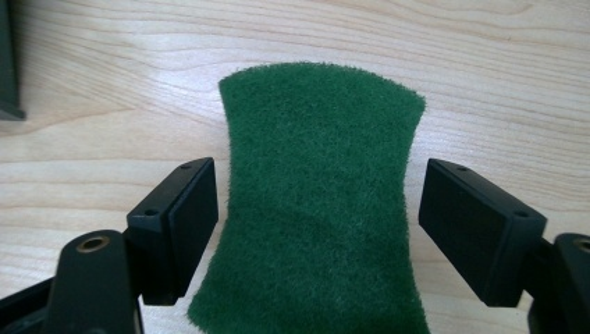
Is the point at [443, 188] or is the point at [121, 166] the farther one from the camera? point at [121, 166]
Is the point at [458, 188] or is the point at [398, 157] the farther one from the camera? point at [398, 157]
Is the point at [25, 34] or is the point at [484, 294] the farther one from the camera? point at [25, 34]
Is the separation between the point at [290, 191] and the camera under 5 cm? no
